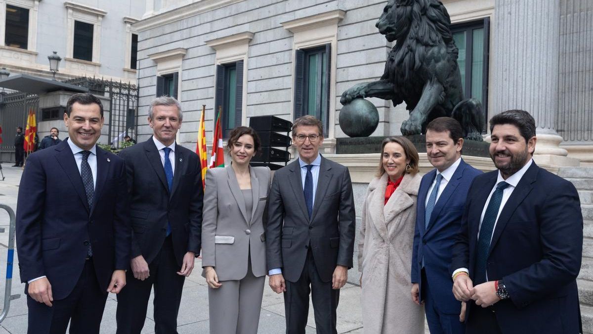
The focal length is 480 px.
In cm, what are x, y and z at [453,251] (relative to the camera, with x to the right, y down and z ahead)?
(100, 54, 310)

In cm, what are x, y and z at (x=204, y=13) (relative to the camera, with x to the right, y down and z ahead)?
(-397, -660, 2086)

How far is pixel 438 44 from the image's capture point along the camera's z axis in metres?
6.27

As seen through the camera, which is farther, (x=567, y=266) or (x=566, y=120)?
(x=566, y=120)

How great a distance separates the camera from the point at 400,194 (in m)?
3.79

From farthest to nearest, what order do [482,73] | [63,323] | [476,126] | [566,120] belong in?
[482,73], [566,120], [476,126], [63,323]

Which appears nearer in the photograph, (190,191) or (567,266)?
(567,266)

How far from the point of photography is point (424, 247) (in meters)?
3.48

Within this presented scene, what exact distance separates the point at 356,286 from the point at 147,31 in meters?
20.5

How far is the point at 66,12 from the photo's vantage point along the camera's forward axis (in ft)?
121

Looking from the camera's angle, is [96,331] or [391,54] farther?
[391,54]

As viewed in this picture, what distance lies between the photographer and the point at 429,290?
3496mm

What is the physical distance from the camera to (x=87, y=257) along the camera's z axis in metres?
3.36

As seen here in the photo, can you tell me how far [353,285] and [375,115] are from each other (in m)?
2.45

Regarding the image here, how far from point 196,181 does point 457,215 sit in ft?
6.95

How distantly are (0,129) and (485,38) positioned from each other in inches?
778

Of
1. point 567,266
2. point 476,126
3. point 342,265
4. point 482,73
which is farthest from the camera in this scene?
point 482,73

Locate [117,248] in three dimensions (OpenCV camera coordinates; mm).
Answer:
(-1314, 594, 3553)

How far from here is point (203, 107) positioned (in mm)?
12430

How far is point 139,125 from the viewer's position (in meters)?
23.9

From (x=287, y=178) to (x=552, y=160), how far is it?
6647 millimetres

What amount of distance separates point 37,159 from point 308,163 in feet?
6.58

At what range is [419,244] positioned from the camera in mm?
3541
